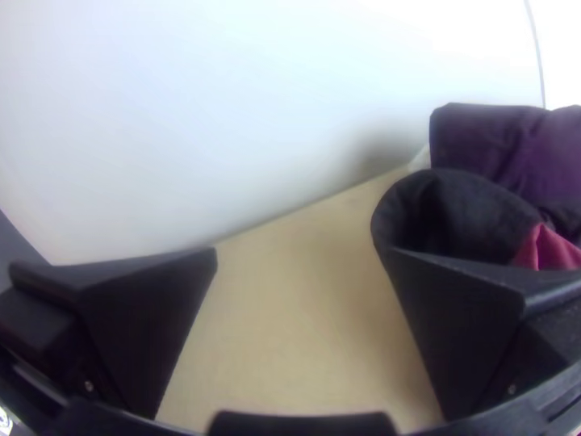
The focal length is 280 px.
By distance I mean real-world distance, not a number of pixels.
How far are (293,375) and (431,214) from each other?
0.955ft

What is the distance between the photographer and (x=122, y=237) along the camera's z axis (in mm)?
921

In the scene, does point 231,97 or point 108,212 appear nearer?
point 231,97

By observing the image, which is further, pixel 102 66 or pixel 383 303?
pixel 102 66

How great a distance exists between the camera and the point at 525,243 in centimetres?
15.0

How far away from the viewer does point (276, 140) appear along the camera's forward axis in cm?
63.1

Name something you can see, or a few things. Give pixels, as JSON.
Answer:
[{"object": "maroon cloth", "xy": [561, 259]}]

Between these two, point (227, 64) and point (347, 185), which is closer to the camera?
point (227, 64)

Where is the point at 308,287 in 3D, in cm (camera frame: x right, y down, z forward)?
(2.9, 11.8, 45.6)

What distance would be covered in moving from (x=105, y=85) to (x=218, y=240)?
578 millimetres

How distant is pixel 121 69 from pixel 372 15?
585 mm

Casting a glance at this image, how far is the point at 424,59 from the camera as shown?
1.550 ft

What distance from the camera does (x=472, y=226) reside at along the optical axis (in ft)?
0.65

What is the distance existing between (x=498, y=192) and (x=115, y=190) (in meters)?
0.94

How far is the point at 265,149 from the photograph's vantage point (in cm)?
64.9

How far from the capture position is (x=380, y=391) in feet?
0.91

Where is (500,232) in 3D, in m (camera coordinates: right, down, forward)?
(0.168, 0.017, 0.177)

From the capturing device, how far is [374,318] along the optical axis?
354 mm
